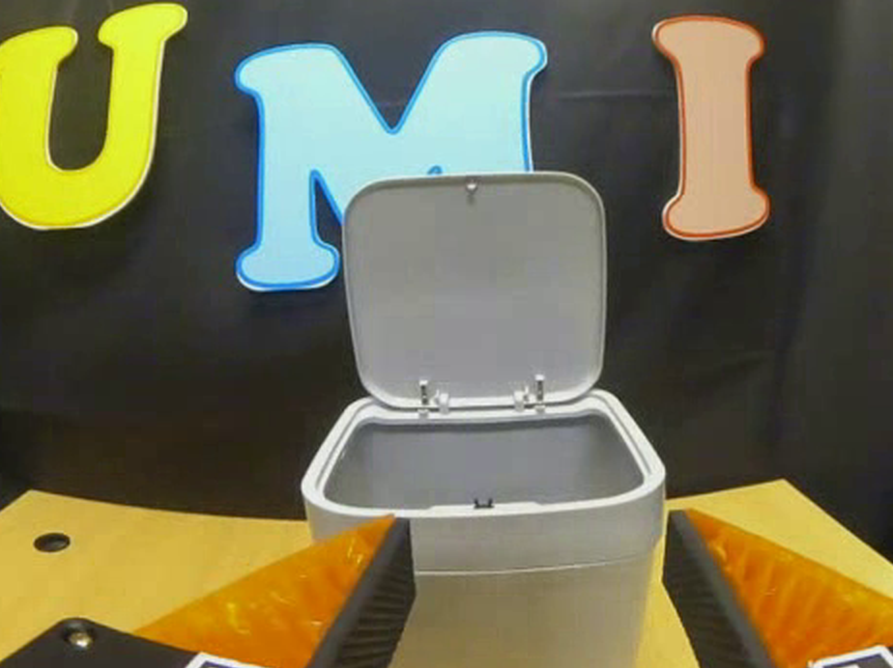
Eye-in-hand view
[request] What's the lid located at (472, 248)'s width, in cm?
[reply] 18.6 cm.
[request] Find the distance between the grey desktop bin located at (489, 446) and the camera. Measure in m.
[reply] 0.448 m.
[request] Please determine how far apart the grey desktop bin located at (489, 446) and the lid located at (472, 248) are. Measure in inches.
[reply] 6.8 in.
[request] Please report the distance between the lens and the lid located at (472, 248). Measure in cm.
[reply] 43.1 cm.
